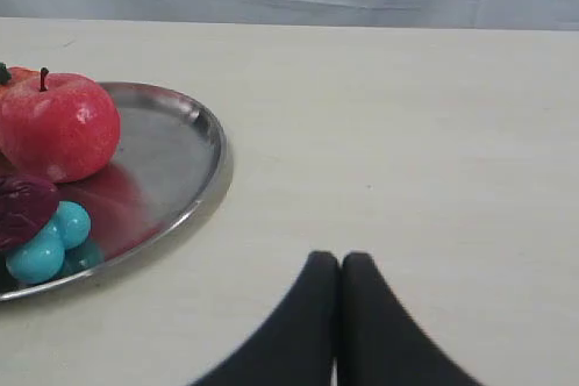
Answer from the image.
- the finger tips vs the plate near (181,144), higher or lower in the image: lower
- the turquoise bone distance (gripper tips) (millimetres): 284
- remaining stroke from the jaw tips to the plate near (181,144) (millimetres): 343
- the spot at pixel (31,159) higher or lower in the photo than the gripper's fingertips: higher
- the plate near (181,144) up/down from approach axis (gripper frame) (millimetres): down 86
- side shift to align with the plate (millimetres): left 116
